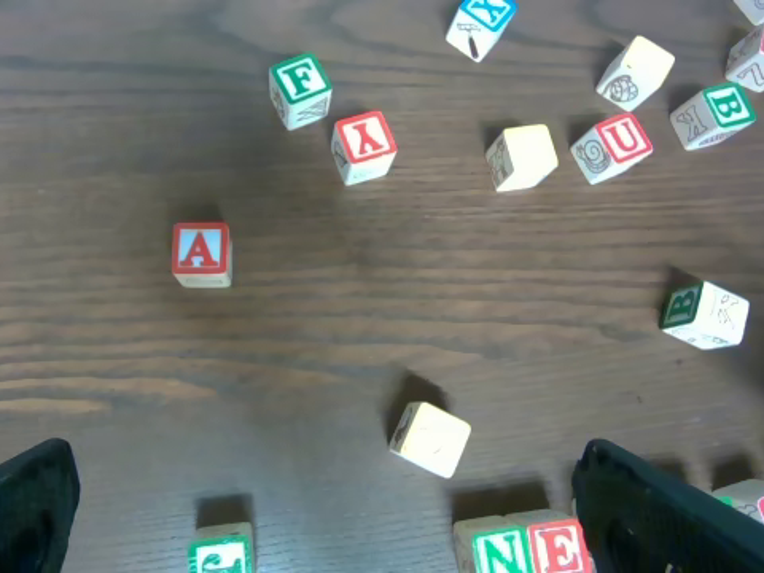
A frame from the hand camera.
The approach-axis offset between the TCP and the block at (433, 432) is 14.1 cm.
Relative to the jaws, the side-to-side position of the green-lettered cube at (705, 311) is 22.8 cm to the right.
The green-lettered cube at (705, 311) lies ahead of the gripper tips, along the gripper axis, by 19.6 cm.
Aligning the TCP with the block at (433, 432) requires a shift to the right.
